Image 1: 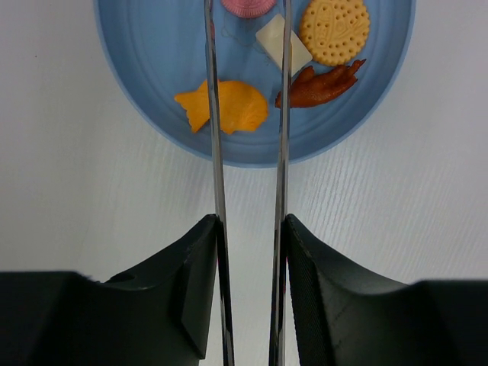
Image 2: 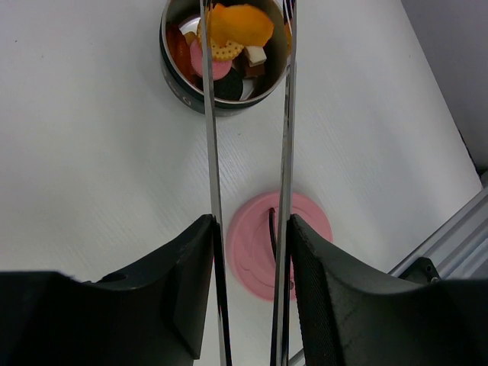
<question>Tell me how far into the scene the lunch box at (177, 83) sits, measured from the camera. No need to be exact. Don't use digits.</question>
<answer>Two hundred sixty-one millimetres.</answer>
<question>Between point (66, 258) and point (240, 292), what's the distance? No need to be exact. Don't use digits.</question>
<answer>One hundred seventy-seven millimetres.</answer>
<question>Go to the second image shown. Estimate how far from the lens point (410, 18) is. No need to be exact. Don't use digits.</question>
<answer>Four hundred one millimetres.</answer>
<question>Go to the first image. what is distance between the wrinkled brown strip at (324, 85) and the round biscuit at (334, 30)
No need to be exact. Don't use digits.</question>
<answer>Thirty-six millimetres.</answer>
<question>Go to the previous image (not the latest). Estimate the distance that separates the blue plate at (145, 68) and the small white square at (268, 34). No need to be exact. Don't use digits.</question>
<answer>Eighty-six millimetres.</answer>
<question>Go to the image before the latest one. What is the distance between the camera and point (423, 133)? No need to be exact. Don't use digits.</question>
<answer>Two hundred thirty-one millimetres.</answer>
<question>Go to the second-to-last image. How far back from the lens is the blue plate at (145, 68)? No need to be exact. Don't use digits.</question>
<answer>Two hundred two millimetres.</answer>
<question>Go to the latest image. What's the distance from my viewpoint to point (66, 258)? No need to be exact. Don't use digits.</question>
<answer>Two hundred seventy-seven millimetres.</answer>
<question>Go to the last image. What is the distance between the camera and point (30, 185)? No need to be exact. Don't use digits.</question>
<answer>Two hundred sixty-seven millimetres.</answer>
